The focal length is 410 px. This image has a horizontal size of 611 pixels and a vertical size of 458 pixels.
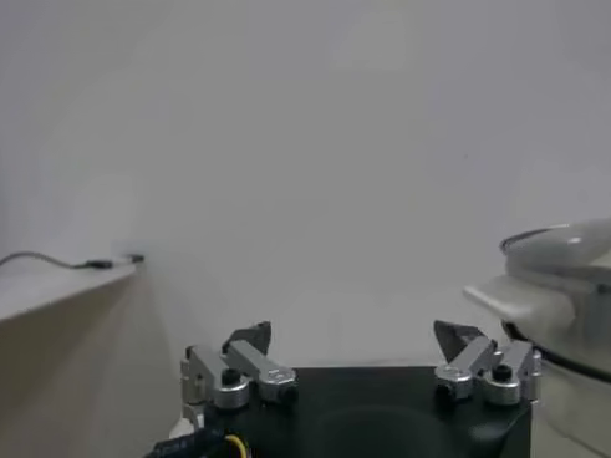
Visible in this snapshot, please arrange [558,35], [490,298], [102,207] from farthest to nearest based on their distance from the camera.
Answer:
[102,207] → [558,35] → [490,298]

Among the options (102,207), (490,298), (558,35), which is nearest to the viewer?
(490,298)

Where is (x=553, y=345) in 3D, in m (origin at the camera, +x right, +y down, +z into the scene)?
(0.173, 0.081, 0.272)

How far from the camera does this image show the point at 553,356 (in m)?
0.273

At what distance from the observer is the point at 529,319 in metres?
0.263

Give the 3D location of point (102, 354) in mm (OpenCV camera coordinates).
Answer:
(-343, 212, 711)

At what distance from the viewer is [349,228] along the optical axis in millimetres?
657

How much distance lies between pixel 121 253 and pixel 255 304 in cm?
24.1

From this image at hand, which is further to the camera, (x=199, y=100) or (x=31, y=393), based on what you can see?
(x=31, y=393)

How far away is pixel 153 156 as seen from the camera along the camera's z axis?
68.6 cm

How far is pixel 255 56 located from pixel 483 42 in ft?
1.159

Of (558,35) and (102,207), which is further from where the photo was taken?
(102,207)

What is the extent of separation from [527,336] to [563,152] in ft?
1.425

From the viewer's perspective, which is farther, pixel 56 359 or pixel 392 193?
pixel 56 359

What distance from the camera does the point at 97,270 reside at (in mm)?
608

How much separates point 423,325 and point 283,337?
0.762ft

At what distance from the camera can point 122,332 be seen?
706mm

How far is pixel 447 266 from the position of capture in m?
0.644

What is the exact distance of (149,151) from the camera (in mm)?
686

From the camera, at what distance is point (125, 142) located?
690 mm

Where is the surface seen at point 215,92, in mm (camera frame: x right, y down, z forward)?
(-142, -217, 665)

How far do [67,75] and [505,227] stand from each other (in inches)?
29.61

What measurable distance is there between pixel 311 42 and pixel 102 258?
0.491 metres
